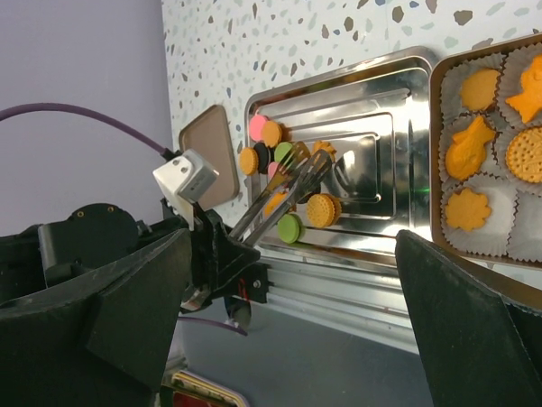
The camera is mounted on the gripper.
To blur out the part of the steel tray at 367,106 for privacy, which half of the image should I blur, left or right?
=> right
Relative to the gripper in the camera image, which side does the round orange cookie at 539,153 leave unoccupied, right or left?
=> left
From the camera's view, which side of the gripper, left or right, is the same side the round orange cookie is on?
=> right
